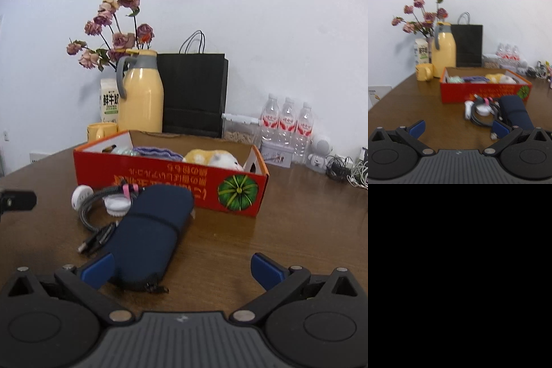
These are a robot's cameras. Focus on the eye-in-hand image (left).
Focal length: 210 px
Q: If I'm looking through this camera, how far away is the white round disc near (x=118, y=205)?
A. 46.2 centimeters B. 28.5 centimeters
A: B
Q: What's the camera's distance to the navy pouch near (x=149, y=235)?
A. 19.7 centimeters B. 42.4 centimeters C. 9.1 centimeters
A: A
Q: Camera-wise, the spot at (x=304, y=232) or the yellow-and-white plush toy near (x=214, y=158), which is closer?
A. the spot at (x=304, y=232) B. the yellow-and-white plush toy near (x=214, y=158)
A: A
